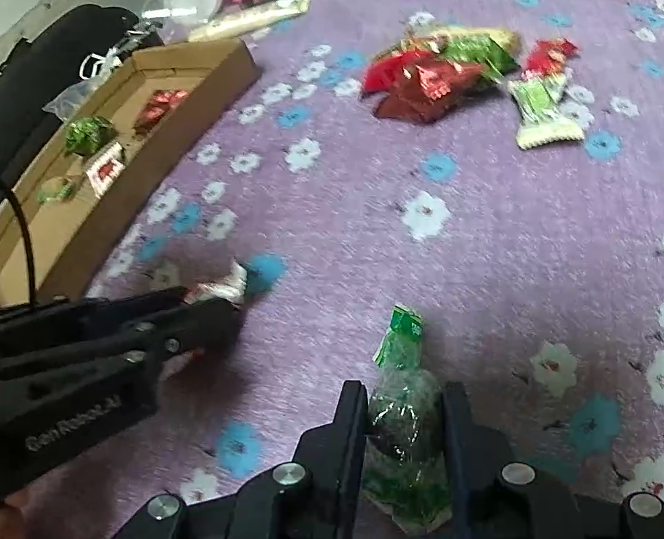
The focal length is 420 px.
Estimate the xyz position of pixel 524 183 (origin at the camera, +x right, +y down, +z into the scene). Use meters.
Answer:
(0.091, -0.042, 0.183)

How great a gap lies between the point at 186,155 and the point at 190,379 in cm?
17.4

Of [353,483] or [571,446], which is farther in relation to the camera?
[571,446]

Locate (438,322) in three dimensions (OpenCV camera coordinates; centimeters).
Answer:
(4.1, 2.1, 16.1)

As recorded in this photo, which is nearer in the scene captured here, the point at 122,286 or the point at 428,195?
the point at 428,195

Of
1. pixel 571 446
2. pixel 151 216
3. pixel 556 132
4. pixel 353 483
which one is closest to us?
pixel 353 483

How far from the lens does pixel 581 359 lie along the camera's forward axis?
131 mm

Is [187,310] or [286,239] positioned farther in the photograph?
[286,239]

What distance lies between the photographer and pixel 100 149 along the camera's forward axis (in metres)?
0.358

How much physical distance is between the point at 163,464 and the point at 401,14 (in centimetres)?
38.1

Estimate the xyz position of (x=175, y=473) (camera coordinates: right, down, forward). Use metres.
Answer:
(-0.072, 0.088, 0.162)

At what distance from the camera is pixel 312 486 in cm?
7.4

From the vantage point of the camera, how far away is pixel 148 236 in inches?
9.90

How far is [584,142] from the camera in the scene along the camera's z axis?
0.607 ft

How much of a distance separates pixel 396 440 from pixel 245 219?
164mm

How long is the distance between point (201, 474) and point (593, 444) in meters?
0.153

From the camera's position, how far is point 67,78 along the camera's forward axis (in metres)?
1.095

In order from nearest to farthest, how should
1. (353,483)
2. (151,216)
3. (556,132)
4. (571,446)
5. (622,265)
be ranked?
(353,483), (571,446), (622,265), (556,132), (151,216)

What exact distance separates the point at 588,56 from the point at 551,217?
15.8 centimetres

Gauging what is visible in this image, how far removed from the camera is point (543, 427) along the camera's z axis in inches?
4.88

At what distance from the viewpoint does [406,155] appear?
21.9cm

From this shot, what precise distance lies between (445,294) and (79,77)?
1.467 m

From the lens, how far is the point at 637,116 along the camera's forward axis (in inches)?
7.18
